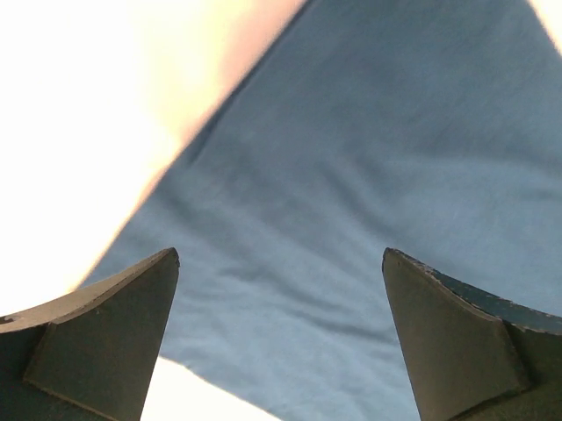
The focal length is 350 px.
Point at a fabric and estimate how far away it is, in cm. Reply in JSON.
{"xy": [397, 123], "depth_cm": 16.5}
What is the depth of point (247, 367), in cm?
27.3
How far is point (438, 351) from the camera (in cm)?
9.5
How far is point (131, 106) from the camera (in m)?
0.172
